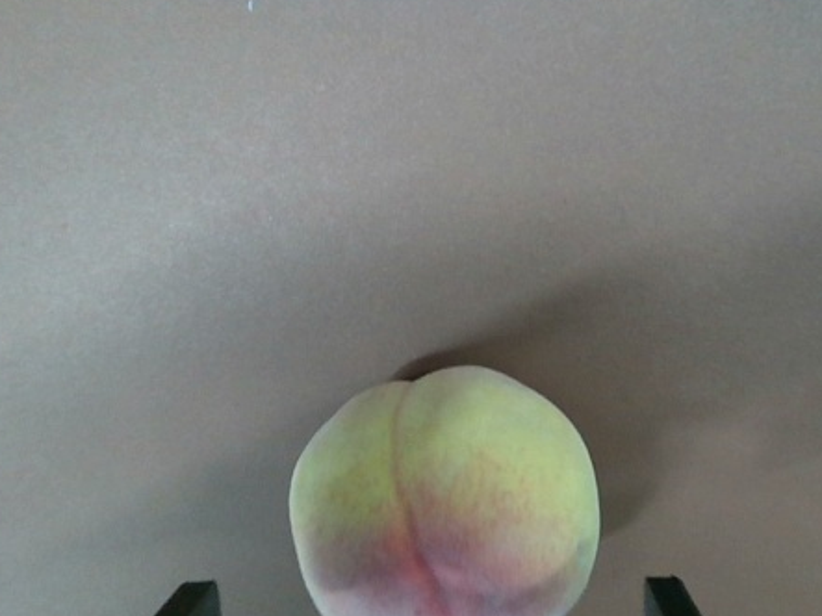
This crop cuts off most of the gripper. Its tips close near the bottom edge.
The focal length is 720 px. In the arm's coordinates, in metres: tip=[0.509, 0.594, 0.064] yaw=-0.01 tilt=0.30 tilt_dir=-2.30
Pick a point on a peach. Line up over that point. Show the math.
Peach: at (446, 513)
Where the gripper would land: (434, 592)
Error right in the image: about 0.003 m
Error up in the image: about 0.020 m
Image right, in the arm's axes = (cos(yaw), sin(yaw)) = (cos(-0.01), sin(-0.01)) = (1.000, -0.010)
Image up, in the arm's axes = (-sin(yaw), cos(yaw)) = (0.010, 1.000)
Move = error right * image right + error up * image up = 0.003 * (1.000, -0.010) + 0.020 * (0.010, 1.000) = (0.003, 0.020) m
Target = tip + move = (0.509, 0.594) + (0.003, 0.020) = (0.512, 0.614) m
Distance to move = sqrt(0.003^2 + 0.020^2) = 0.02022 m
Already lined up (within 0.02 m)? 0.02022 >= 0.02, so no
